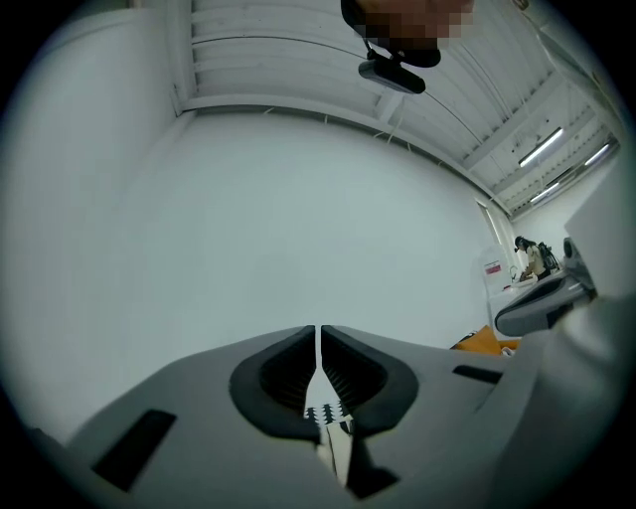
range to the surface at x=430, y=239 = 94.7 cm.
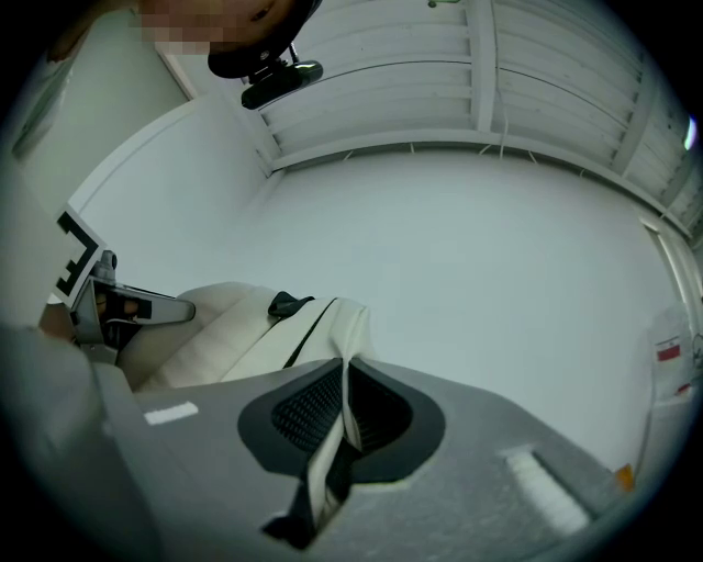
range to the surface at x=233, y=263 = 96.9 cm.
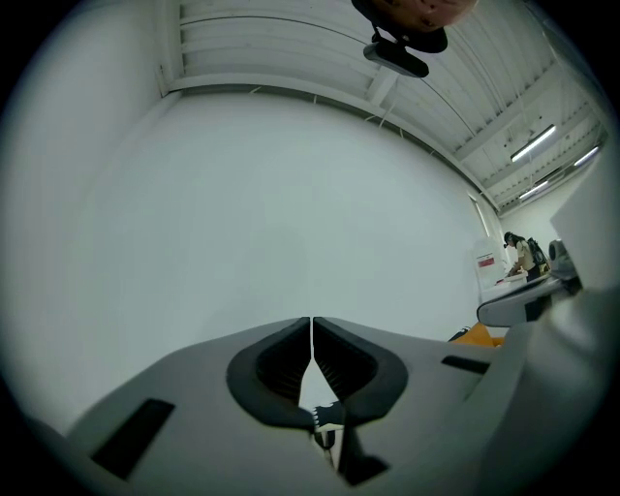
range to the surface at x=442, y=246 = 84.1 cm.
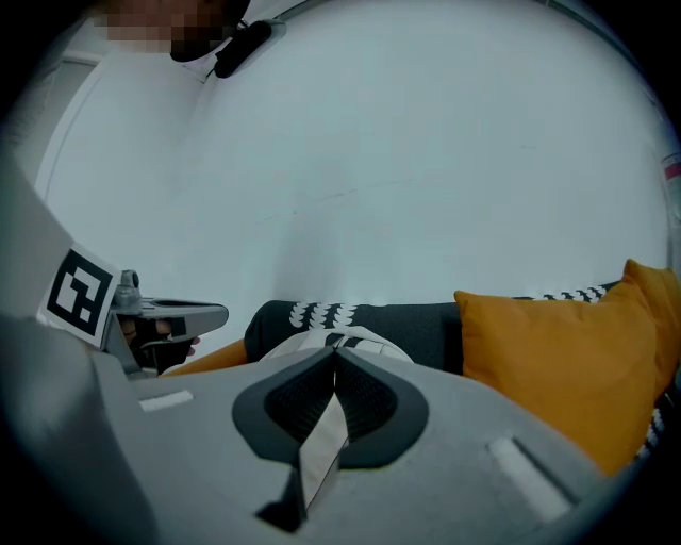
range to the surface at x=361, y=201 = 37.8 cm.
